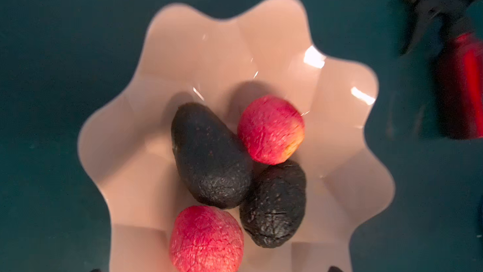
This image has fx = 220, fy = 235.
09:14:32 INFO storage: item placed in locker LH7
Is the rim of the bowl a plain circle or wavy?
Wavy, with rounded lobes
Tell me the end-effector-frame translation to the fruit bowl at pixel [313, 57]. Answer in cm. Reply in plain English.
The fruit bowl at pixel [313, 57] is 9.0 cm to the right, 6.2 cm up and 14.3 cm forward.
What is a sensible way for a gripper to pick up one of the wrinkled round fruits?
Gently, gripping its sides lightly
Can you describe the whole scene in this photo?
A glossy, pale peach bowl with a scalloped rim sits on a dark teal surface. Inside it are two dark, avocado-like fruits and two wrinkled, reddish round fruits. Part of a red object with a black top shows at the right edge.
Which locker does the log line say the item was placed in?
The item was placed in locker LH7.
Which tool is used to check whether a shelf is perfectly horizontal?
A spirit level
